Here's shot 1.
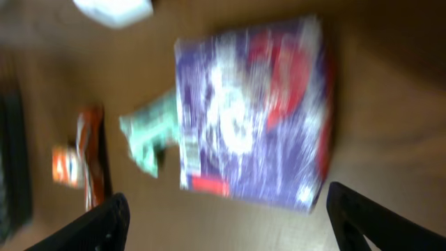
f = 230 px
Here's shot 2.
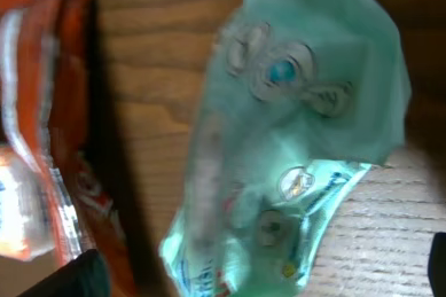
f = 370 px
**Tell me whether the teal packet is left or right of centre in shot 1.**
left

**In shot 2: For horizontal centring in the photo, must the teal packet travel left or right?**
left

